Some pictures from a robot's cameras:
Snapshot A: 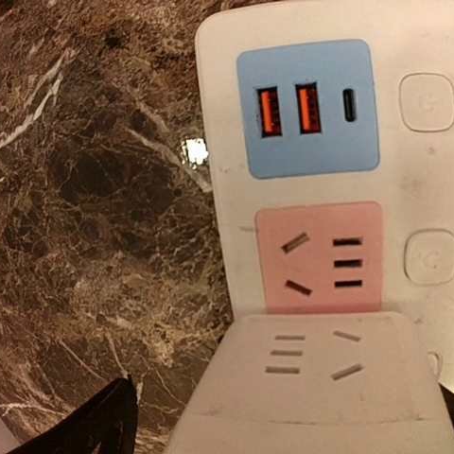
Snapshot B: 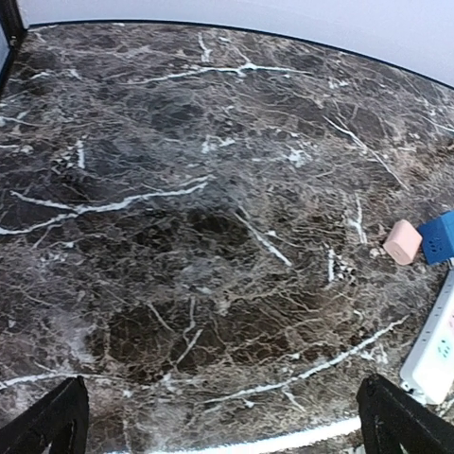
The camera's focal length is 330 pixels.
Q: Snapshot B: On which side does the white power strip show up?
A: right
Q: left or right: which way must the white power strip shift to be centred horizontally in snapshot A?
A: left
